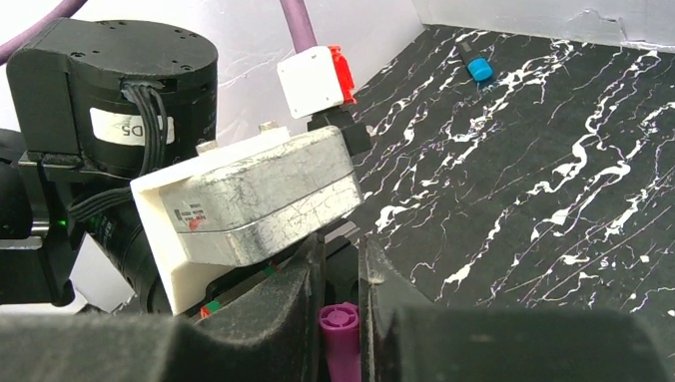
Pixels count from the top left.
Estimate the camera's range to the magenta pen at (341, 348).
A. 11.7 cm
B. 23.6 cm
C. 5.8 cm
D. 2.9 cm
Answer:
A
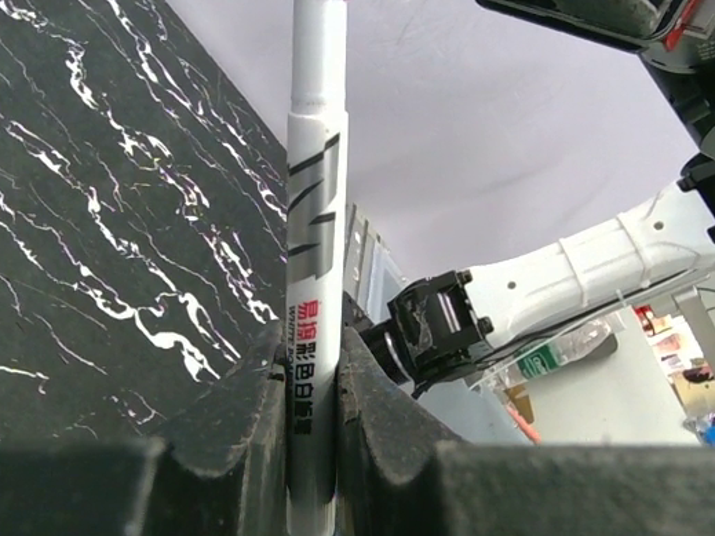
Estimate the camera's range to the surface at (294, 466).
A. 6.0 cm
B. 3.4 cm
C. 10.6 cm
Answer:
C
